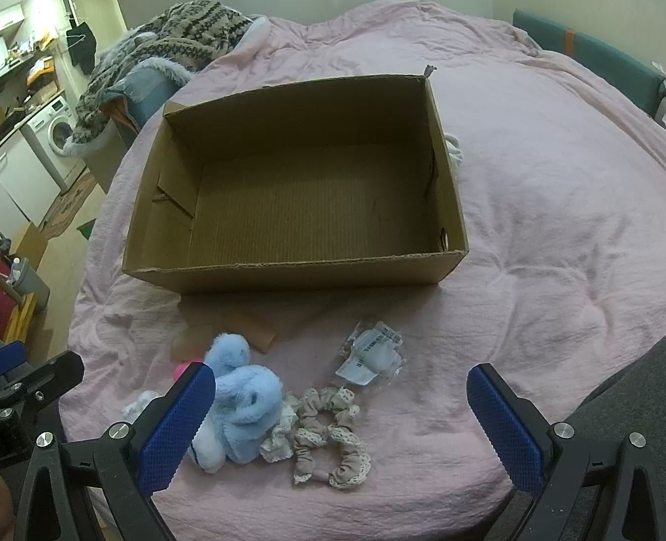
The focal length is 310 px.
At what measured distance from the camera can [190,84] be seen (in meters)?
0.595

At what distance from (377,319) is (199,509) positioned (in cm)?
21.5

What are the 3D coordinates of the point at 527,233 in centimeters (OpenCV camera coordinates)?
(22.1, -4.4, 29.5)

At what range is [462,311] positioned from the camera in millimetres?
242

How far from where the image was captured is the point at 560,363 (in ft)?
0.620

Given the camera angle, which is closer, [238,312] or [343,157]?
[238,312]

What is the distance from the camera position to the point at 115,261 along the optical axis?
369 millimetres

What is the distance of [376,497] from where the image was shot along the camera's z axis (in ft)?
0.494

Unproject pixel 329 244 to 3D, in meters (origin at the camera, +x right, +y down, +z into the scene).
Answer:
(-0.004, -0.026, 0.306)

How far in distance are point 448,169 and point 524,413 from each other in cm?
18.9

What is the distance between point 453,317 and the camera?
9.45 inches

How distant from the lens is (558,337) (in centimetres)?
20.5

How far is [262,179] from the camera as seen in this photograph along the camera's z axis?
0.343m

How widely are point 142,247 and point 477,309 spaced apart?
31.0 cm

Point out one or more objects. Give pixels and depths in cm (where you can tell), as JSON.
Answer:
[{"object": "blue plush toy", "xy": [245, 397], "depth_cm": 17.4}, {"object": "empty cardboard box", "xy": [294, 273], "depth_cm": 22.6}, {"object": "clear plastic packet", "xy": [370, 352]}]

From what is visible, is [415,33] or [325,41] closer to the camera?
[415,33]

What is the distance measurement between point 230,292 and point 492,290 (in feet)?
0.823
